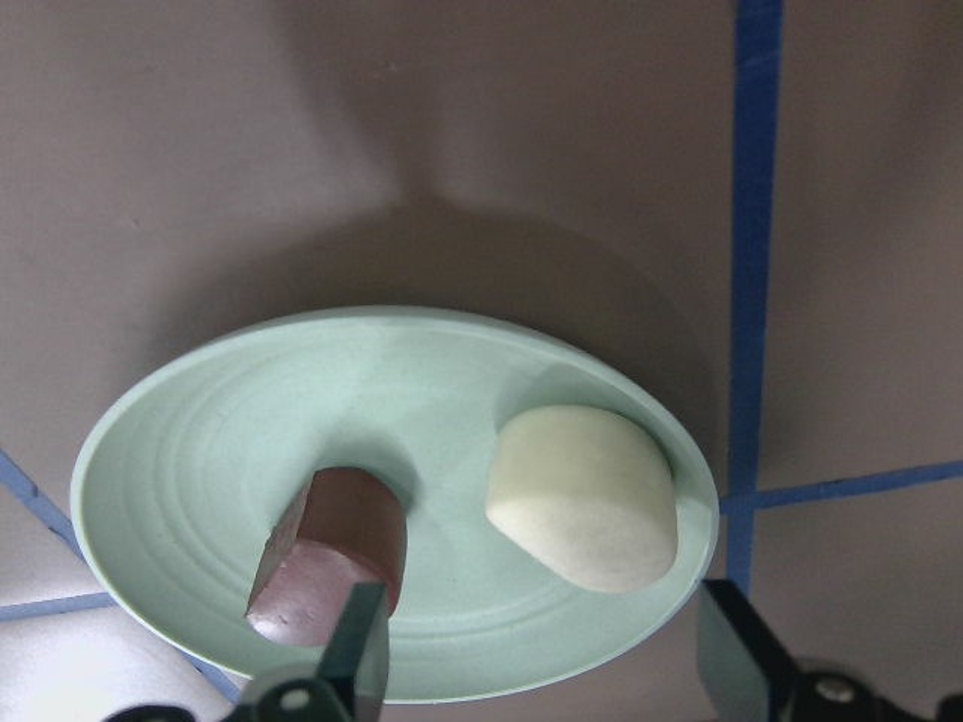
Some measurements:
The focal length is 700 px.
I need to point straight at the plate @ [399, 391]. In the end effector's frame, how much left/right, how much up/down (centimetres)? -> The gripper should go 3.8 cm left and 4.4 cm up.
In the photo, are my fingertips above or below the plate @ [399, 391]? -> In the photo, the fingertips are below the plate @ [399, 391].
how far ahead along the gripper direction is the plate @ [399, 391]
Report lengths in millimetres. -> Around 49 mm forward.
